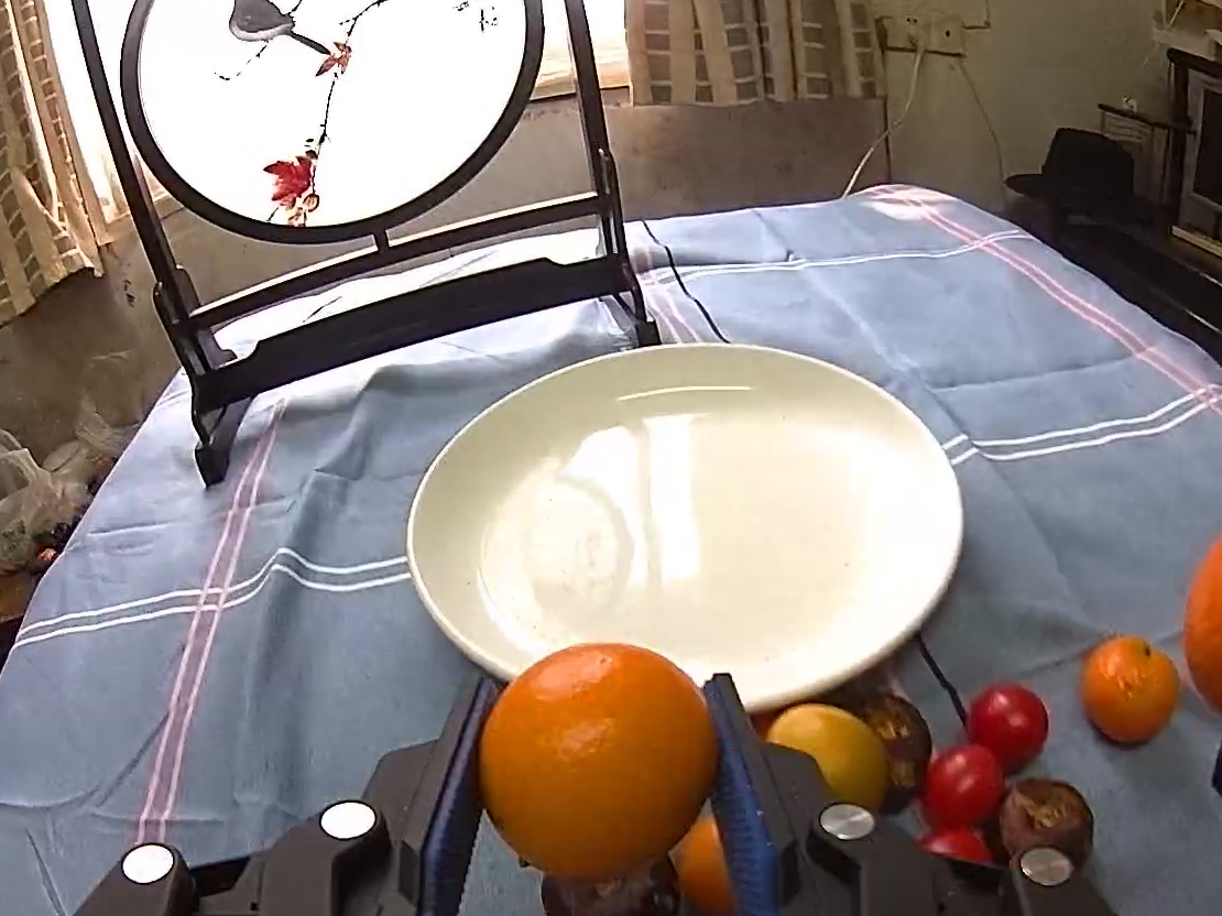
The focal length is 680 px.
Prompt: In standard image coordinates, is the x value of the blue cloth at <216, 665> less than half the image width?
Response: yes

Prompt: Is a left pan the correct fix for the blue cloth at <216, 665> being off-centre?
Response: yes

